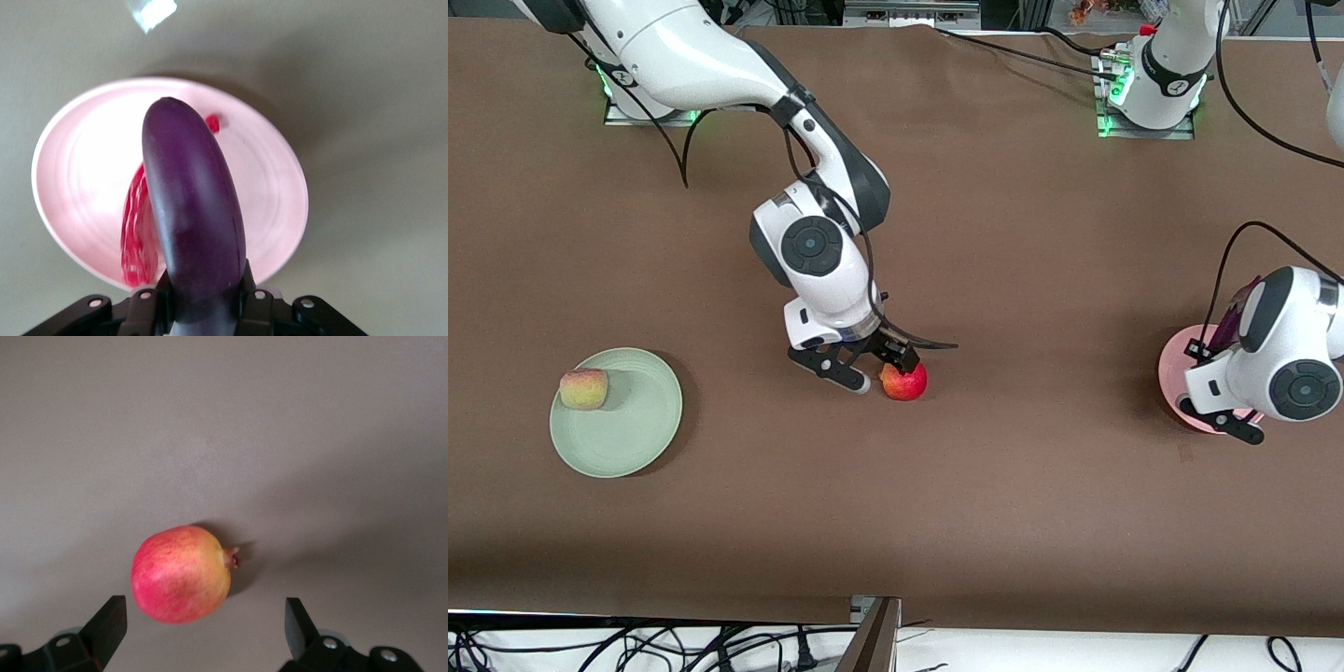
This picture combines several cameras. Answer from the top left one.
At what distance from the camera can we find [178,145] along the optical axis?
0.102 m

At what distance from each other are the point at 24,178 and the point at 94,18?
0.145 meters

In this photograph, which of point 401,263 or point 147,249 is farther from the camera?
point 401,263

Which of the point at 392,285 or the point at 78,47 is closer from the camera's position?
the point at 78,47

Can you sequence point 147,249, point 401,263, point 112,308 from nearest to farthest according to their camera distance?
point 112,308 < point 147,249 < point 401,263

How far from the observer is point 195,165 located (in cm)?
10.3

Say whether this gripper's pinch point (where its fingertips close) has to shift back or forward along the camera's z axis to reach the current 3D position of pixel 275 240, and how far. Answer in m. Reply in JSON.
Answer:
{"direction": "forward", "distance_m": 0.059}

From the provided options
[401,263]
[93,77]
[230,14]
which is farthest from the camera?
[401,263]

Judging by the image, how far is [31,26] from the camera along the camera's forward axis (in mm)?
166

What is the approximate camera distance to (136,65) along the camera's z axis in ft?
0.574

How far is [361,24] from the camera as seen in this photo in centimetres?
15.9

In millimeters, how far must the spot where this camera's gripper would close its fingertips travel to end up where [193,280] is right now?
55

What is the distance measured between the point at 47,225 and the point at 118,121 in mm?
98

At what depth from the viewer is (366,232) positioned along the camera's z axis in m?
0.240

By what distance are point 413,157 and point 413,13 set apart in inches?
3.85

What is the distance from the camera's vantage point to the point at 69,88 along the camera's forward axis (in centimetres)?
18.4

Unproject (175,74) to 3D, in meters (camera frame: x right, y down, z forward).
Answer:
(-0.033, -0.063, 0.177)

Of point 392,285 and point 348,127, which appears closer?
point 348,127

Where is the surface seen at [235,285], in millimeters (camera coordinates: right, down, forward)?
(4, 51, 120)

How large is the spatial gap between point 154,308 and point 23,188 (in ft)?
0.631

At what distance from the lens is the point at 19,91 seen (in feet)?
0.611

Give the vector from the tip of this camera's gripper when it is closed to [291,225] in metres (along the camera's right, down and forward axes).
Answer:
(0.061, -0.020, 0.046)

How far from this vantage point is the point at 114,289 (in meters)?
0.291

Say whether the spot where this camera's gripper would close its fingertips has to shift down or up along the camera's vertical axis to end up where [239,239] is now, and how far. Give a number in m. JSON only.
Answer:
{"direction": "up", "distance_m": 0.033}

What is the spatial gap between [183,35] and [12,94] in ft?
0.421

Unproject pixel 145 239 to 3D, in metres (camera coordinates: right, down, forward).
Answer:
(-0.063, 0.054, 0.212)

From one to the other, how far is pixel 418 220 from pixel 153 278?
23.0cm
